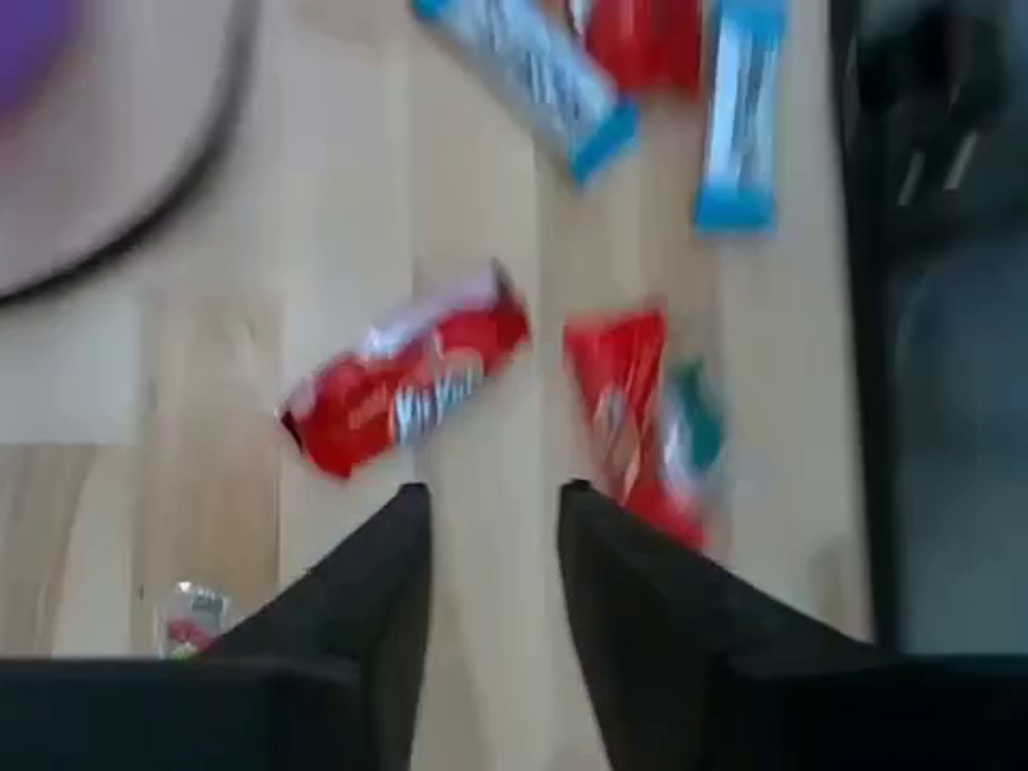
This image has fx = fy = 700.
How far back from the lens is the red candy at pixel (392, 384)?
22.6 cm
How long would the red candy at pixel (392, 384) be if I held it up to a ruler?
8.8 cm
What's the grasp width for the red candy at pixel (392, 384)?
3.7 cm
